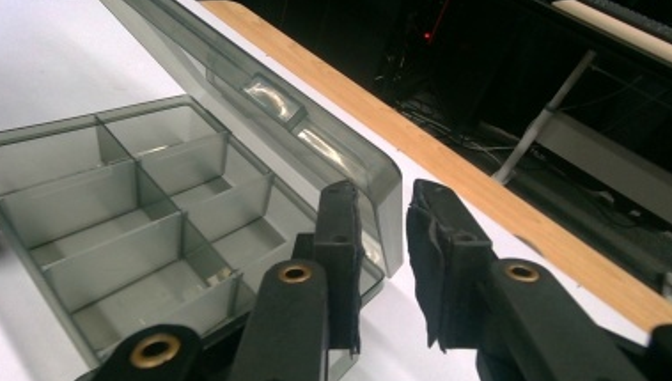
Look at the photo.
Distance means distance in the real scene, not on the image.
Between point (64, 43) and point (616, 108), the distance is 182 cm.
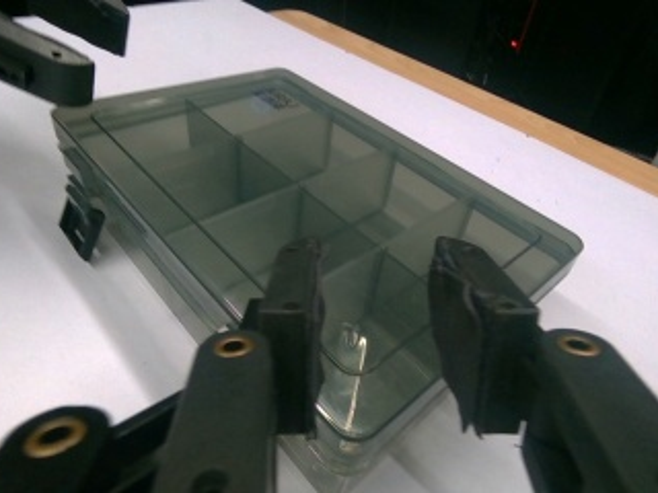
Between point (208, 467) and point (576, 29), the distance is 180 cm.
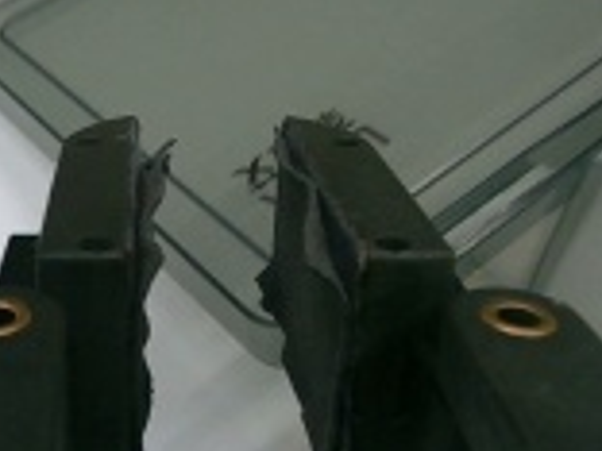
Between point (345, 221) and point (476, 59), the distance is 12 cm.
